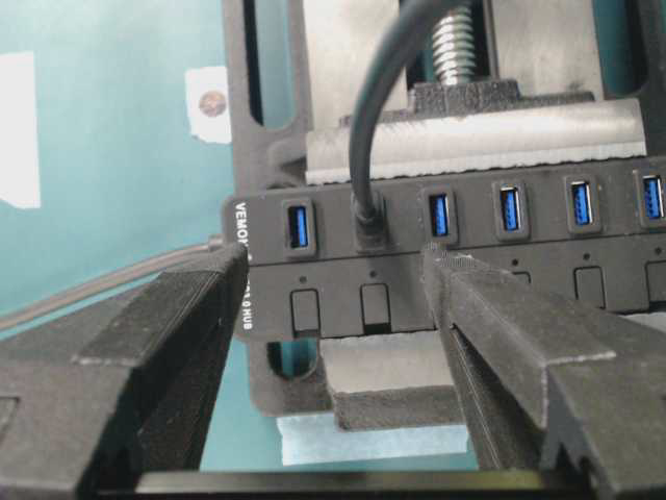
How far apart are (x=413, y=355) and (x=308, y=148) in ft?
0.224

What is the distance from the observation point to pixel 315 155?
20.1 cm

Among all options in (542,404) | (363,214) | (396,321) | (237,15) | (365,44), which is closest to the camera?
(542,404)

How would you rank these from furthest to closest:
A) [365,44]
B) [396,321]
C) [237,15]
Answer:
[237,15] > [365,44] > [396,321]

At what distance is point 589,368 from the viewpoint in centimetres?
8.0

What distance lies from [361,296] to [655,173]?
0.092 meters

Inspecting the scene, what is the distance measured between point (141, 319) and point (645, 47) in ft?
0.729

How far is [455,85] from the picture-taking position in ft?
0.684

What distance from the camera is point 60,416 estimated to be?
7.1 centimetres

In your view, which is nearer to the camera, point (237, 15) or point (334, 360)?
point (334, 360)

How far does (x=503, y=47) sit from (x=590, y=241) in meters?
0.075

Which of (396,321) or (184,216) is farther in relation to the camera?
(184,216)

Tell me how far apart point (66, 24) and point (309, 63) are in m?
0.105

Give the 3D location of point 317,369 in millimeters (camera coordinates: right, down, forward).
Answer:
(-4, 39, 240)

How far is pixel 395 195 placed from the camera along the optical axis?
0.198 m

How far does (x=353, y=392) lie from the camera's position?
0.641 feet

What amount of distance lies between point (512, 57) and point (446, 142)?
0.163 feet

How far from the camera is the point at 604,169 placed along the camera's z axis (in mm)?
197

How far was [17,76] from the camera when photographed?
10.35 inches

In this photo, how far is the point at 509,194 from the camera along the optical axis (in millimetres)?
197

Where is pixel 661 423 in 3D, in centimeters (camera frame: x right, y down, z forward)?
(3.5, 1.7, 7.1)

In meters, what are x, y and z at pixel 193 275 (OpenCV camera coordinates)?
(-0.024, 0.003, 0.120)
